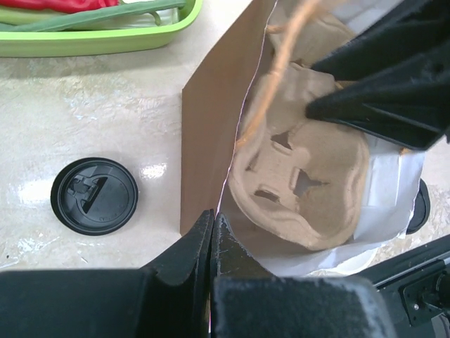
How far is the black lid at (94, 190) from where the fingertips are? Report lengths in inches. Leave out the unit. 9.5
Please report the distance between the fingertips and the tray at (94, 42). Report lengths in inches. Leave out the unit. 11.6
